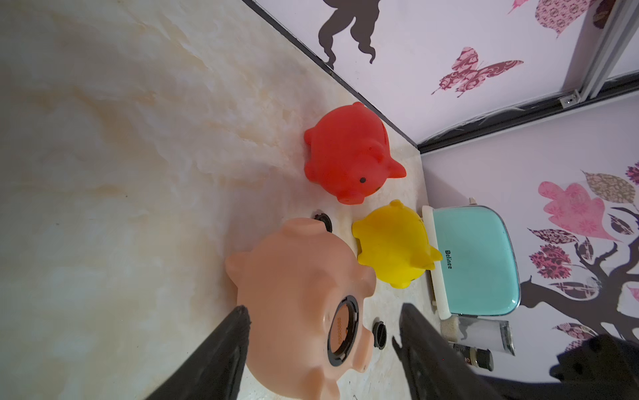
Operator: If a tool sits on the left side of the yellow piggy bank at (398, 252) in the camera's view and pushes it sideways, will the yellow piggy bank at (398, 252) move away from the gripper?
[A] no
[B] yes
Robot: [B]
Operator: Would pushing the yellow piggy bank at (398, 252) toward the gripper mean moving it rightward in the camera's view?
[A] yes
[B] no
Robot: [B]
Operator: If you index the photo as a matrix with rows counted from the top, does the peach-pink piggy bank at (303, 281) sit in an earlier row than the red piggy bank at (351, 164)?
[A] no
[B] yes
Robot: [A]
